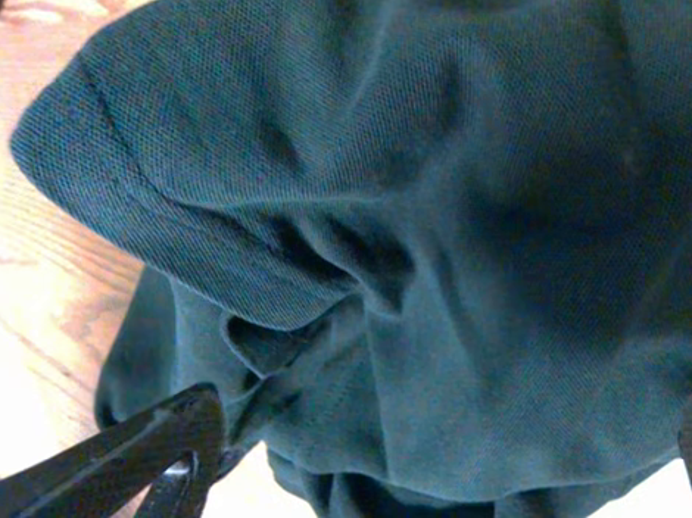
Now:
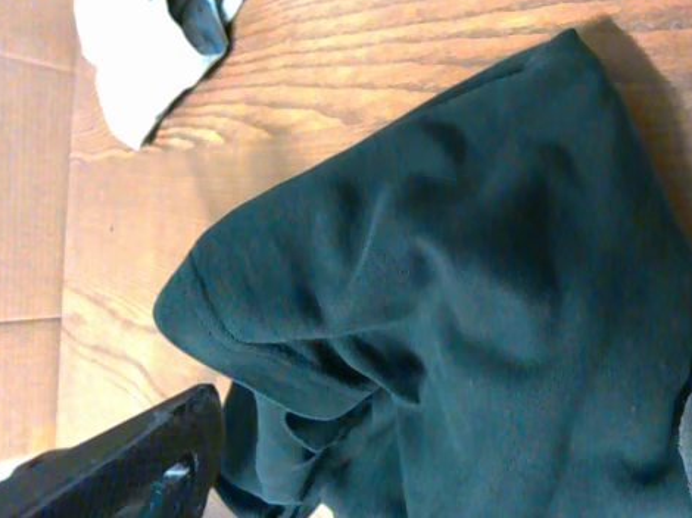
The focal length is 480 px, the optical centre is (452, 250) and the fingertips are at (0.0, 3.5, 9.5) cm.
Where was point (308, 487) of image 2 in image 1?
[240, 428]
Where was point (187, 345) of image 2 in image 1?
[75, 199]
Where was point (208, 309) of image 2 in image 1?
[113, 141]
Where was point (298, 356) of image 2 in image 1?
[249, 236]
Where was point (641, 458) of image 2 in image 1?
out of view
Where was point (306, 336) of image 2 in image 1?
[273, 196]
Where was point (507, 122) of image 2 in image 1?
out of view
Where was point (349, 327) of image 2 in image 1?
[336, 187]
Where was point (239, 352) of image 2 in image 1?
[163, 218]
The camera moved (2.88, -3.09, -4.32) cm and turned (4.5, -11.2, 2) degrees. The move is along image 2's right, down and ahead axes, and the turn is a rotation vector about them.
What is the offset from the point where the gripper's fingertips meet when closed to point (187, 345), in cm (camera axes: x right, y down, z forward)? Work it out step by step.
Same point in image 1: (75, 199)
Lens distortion: small
Corrected for the turn = (75, 199) rotated by (-4.5, 11.2, -2) degrees = (208, 251)
Shift in y = 251 - 345 = -94 px
Pixels from centre = 251 - 250 = 1 px
Depth = (focal length * move down - pixels from centre * move ahead) / shift = (480 * (-3.09) - 1 * (-4.32)) / (-94) = (-1483.2 - (-4.32)) / (-94) = -1478.88 / (-94) = 15.7 cm
Right of the camera = (x - centre x) * depth / focal length = (187 - 452) * 15.7 / 480 = -8.7 cm
Down from the camera = (y - centre y) * depth / focal length = (345 - 250) * 15.7 / 480 = 3.1 cm
Offset = (right, down, depth) - fingertips = (-8.7, 3.1, 15.7) - (0.0, 3.5, 9.5) = (-8.7, -0.4, 6.2) cm
Between the fingers? no
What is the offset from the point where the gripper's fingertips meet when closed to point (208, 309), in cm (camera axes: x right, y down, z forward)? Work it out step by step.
Same point in image 1: (113, 141)
Lens distortion: small
Corrected for the turn = (113, 141) rotated by (-4.5, 11.2, -2) degrees = (239, 198)
Shift in y = 198 - 309 = -111 px
Pixels from centre = 198 - 250 = -52 px
Depth = (focal length * move down - pixels from centre * move ahead) / shift = (480 * (-3.09) - (-52) * (-4.32)) / (-111) = (-1483.2 - 224.64) / (-111) = -1707.84 / (-111) = 15.4 cm
Right of the camera = (x - centre x) * depth / focal length = (208 - 452) * 15.4 / 480 = -7.8 cm
Down from the camera = (y - centre y) * depth / focal length = (309 - 250) * 15.4 / 480 = 1.9 cm
Offset = (right, down, depth) - fingertips = (-7.8, 1.9, 15.4) - (0.0, 3.5, 9.5) = (-7.8, -1.6, 5.9) cm
Between the fingers? no
